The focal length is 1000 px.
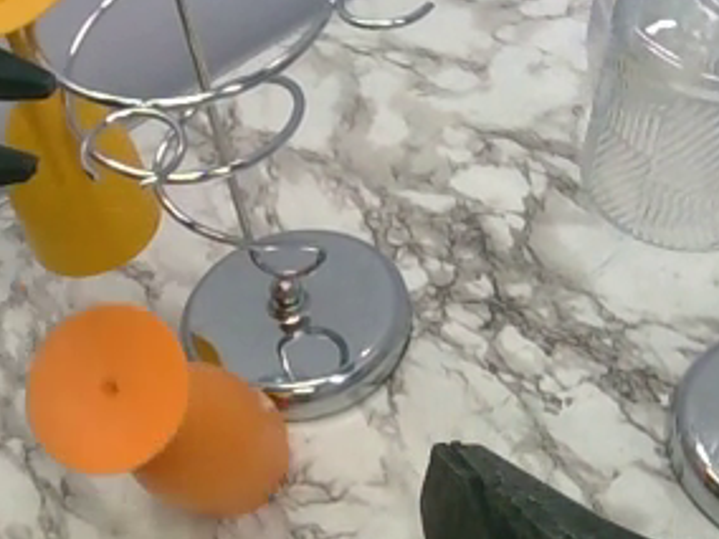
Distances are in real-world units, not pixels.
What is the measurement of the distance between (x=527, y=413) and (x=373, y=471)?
3.67 inches

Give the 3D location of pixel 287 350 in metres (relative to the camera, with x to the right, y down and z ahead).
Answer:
(-0.045, 0.050, 0.607)

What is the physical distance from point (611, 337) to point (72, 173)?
32.4cm

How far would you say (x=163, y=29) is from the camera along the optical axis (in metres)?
0.85

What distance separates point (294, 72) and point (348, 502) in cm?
41.3

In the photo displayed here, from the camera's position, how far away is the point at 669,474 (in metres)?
0.54

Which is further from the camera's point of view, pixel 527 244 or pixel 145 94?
pixel 145 94

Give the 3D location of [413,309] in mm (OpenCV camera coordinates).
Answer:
(32, 26, 642)

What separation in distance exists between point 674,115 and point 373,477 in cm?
31.4

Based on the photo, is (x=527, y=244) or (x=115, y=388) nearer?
(x=115, y=388)

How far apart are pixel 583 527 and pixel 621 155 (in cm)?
23.6

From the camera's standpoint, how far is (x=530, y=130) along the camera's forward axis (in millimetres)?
746

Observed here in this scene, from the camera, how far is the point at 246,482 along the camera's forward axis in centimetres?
50.3

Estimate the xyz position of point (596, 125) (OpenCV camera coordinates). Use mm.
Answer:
(75, -46, 342)

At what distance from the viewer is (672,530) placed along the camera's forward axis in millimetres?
520

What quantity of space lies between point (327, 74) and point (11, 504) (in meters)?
0.43

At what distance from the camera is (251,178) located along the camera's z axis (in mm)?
753

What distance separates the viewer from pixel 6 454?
60.1cm

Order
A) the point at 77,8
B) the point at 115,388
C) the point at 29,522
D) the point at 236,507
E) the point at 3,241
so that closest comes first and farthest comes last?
1. the point at 115,388
2. the point at 236,507
3. the point at 29,522
4. the point at 3,241
5. the point at 77,8

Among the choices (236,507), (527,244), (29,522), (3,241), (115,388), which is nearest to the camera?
(115,388)

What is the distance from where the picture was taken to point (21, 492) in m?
0.58

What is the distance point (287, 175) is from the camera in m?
0.75
